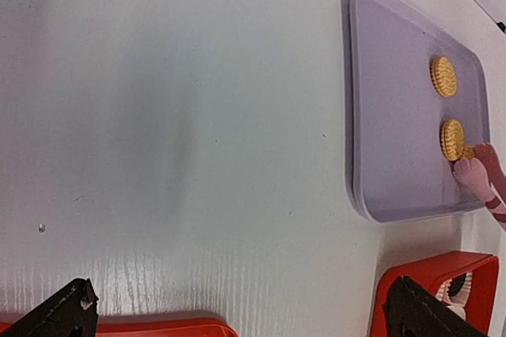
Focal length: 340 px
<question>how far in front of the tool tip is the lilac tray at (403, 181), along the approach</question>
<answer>18.5 centimeters</answer>
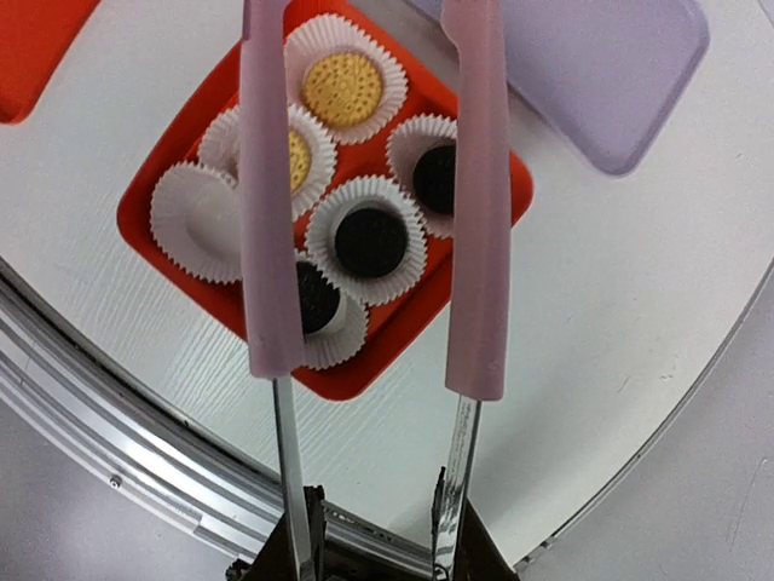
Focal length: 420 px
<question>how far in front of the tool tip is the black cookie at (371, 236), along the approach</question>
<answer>19.1 centimeters</answer>
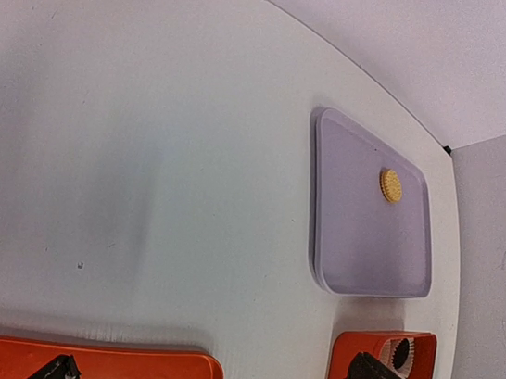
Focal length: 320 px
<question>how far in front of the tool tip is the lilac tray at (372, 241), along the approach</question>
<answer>25.9 centimeters</answer>
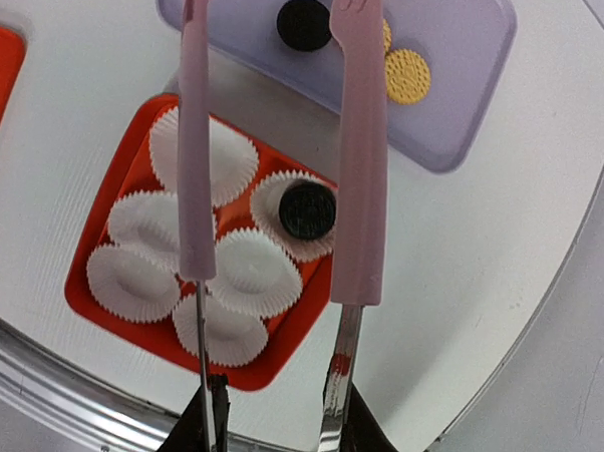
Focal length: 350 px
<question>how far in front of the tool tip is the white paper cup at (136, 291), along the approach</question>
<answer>16.7 centimeters</answer>
